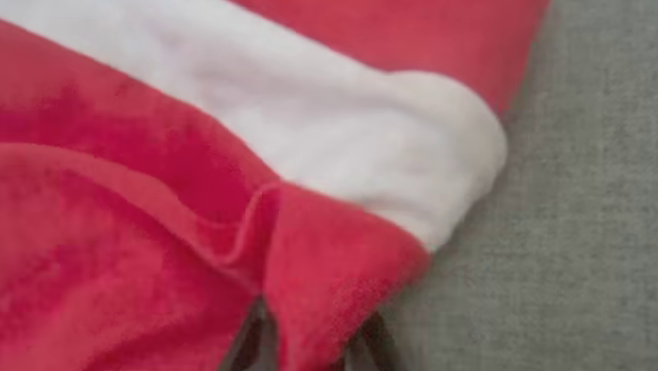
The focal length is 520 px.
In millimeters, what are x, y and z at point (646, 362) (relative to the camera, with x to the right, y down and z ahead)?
(53, 29, 82)

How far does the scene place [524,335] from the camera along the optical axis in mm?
90

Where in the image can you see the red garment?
(25, 295)

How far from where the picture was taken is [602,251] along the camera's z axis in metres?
0.093

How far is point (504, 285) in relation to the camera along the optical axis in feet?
0.312

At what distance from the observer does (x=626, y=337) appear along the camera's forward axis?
85 millimetres

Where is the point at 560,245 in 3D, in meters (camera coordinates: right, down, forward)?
(0.043, 0.011, 0.096)

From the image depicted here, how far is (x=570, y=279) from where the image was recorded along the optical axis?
0.303ft

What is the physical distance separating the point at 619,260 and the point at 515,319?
2.1cm

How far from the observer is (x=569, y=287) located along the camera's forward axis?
0.092 m

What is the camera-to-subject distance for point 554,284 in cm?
9.3

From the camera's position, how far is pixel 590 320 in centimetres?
8.8
